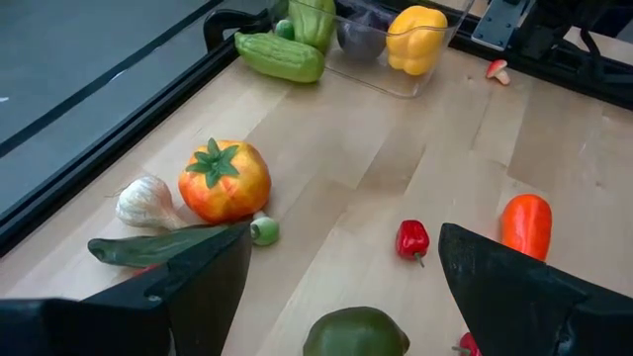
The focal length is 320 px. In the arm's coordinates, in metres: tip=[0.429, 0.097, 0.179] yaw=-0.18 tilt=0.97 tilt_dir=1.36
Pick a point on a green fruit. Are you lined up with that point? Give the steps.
Green fruit: pixel (357, 331)
Spot straight below the gripper: (325, 327)
Error right in the picture: about 0.022 m
Error up in the picture: about -0.004 m
Picture right, in the arm's axes = (cos(yaw), sin(yaw)) = (cos(-0.18), sin(-0.18)) = (0.984, -0.179)
Picture up, in the arm's axes = (-sin(yaw), cos(yaw)) = (0.179, 0.984)
Move = error right * picture right + error up * picture up = 0.022 * (0.984, -0.179) + (-0.004) * (0.179, 0.984) = (0.021, -0.008) m
Target = tip + move = (0.429, 0.097) + (0.021, -0.008) = (0.450, 0.089) m
Length of the move = sqrt(0.021^2 + (-0.008)^2) = 0.022 m
Lined up (within 0.02 m)? 0.022 >= 0.02, so no
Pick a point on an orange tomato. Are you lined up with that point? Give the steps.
Orange tomato: pixel (225, 177)
Spot straight below the gripper: (325, 327)
Error right in the picture: about -0.086 m
Error up in the picture: about 0.113 m
Picture right, in the arm's axes = (cos(yaw), sin(yaw)) = (cos(-0.18), sin(-0.18)) = (0.984, -0.179)
Picture up, in the arm's axes = (-sin(yaw), cos(yaw)) = (0.179, 0.984)
Move = error right * picture right + error up * picture up = -0.086 * (0.984, -0.179) + 0.113 * (0.179, 0.984) = (-0.064, 0.127) m
Target = tip + move = (0.429, 0.097) + (-0.064, 0.127) = (0.365, 0.224) m
Length of the move = sqrt((-0.064)^2 + 0.127^2) = 0.142 m
Lined up (within 0.02 m)? 0.142 >= 0.02, so no
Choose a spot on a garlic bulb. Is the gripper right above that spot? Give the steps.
Garlic bulb: pixel (145, 211)
Spot straight below the gripper: (325, 327)
Error right in the picture: about -0.157 m
Error up in the picture: about 0.094 m
Picture right, in the arm's axes = (cos(yaw), sin(yaw)) = (cos(-0.18), sin(-0.18)) = (0.984, -0.179)
Picture up, in the arm's axes = (-sin(yaw), cos(yaw)) = (0.179, 0.984)
Move = error right * picture right + error up * picture up = -0.157 * (0.984, -0.179) + 0.094 * (0.179, 0.984) = (-0.138, 0.121) m
Target = tip + move = (0.429, 0.097) + (-0.138, 0.121) = (0.291, 0.218) m
Length of the move = sqrt((-0.138)^2 + 0.121^2) = 0.184 m
Lined up (within 0.02 m)? 0.184 >= 0.02, so no
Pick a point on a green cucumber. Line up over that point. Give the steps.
Green cucumber: pixel (280, 57)
Spot straight below the gripper: (325, 327)
Error right in the picture: about -0.054 m
Error up in the picture: about 0.311 m
Picture right, in the arm's axes = (cos(yaw), sin(yaw)) = (cos(-0.18), sin(-0.18)) = (0.984, -0.179)
Picture up, in the arm's axes = (-sin(yaw), cos(yaw)) = (0.179, 0.984)
Move = error right * picture right + error up * picture up = -0.054 * (0.984, -0.179) + 0.311 * (0.179, 0.984) = (0.003, 0.316) m
Target = tip + move = (0.429, 0.097) + (0.003, 0.316) = (0.432, 0.413) m
Length of the move = sqrt(0.003^2 + 0.316^2) = 0.316 m
Lined up to begin with (within 0.02 m)? 0.316 >= 0.02, so no
